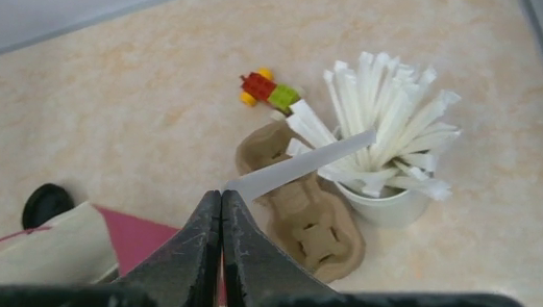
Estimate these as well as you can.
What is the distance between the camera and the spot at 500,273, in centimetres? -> Approx. 55.0 centimetres.
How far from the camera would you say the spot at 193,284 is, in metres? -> Approx. 0.074 metres.
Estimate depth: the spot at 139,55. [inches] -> Approx. 32.4 inches.
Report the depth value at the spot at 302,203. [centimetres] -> Approx. 56.9 centimetres.
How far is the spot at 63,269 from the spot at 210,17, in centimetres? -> Approx. 52.0 centimetres.
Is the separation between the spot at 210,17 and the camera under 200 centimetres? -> Yes.
